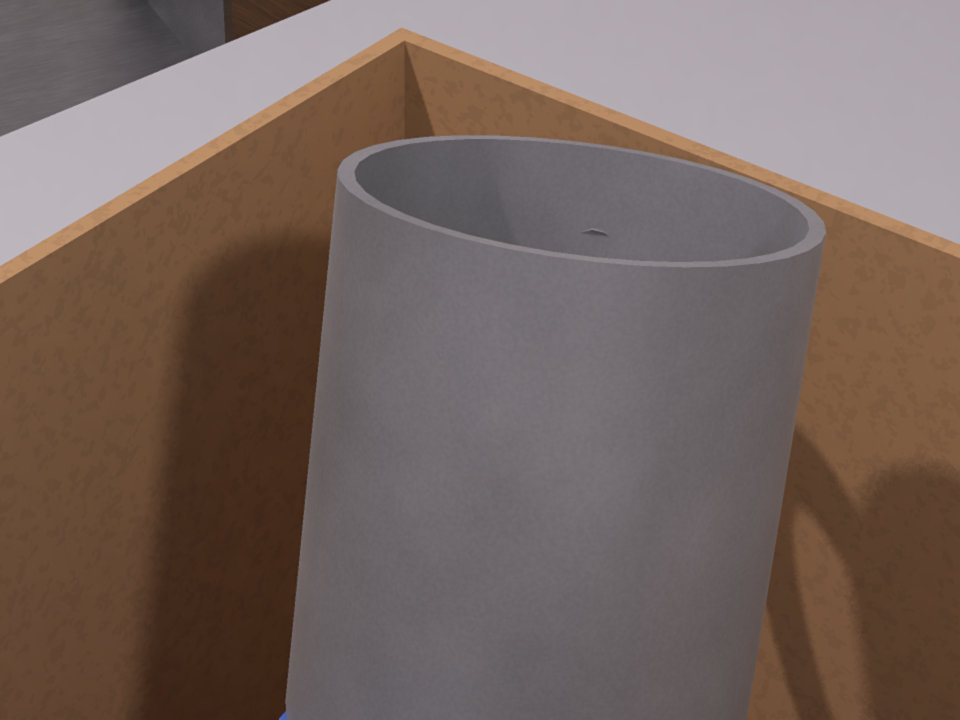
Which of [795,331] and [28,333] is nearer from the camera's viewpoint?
[795,331]

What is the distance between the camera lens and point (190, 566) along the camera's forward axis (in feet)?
1.895

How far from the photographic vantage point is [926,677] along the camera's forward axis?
560 mm

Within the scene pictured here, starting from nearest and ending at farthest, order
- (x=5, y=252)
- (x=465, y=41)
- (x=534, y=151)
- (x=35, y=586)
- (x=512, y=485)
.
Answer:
(x=512, y=485) → (x=534, y=151) → (x=35, y=586) → (x=5, y=252) → (x=465, y=41)

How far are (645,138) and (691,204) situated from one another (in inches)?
2.48

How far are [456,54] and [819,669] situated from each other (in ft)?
0.553

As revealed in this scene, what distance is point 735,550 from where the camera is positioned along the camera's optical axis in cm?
43.0

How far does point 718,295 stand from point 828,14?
0.664m

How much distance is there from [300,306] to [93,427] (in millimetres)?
68

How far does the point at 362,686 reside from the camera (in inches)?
17.12

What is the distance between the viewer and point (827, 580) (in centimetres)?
56.5

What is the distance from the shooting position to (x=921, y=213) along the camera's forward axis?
3.020 ft

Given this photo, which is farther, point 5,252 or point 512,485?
point 5,252

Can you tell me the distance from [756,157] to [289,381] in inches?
16.05

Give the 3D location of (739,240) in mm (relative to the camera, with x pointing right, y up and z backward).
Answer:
(50, 23, -469)

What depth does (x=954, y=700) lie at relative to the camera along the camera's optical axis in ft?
1.831

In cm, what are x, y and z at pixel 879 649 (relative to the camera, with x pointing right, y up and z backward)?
(9.2, -6.7, -56.5)

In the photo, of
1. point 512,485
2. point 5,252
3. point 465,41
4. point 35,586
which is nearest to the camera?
point 512,485

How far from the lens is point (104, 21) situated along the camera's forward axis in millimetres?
1920

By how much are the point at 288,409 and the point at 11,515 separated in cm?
9.1

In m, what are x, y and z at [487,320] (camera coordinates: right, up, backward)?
(0.001, 0.007, -0.405)

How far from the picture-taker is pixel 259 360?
0.569 meters

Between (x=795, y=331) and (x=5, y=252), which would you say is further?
(x=5, y=252)
